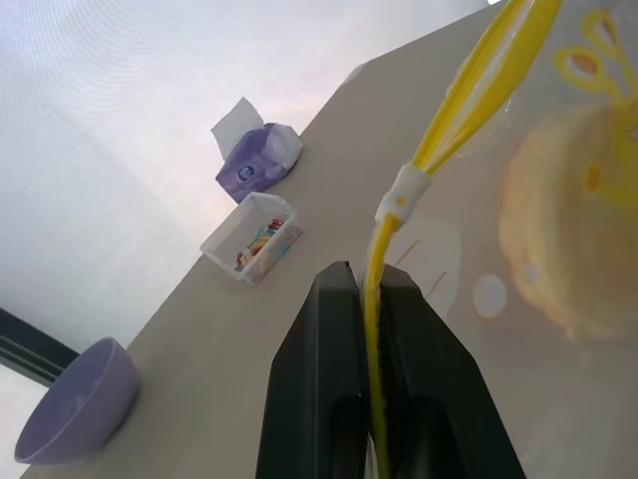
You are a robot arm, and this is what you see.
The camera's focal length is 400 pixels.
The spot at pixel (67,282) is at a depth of 0.733 m.
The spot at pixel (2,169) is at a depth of 0.657 m.
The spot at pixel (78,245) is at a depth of 0.735 m.
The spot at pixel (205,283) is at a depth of 0.552 m.
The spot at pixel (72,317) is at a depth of 0.742 m.
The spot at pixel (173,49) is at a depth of 0.763 m.
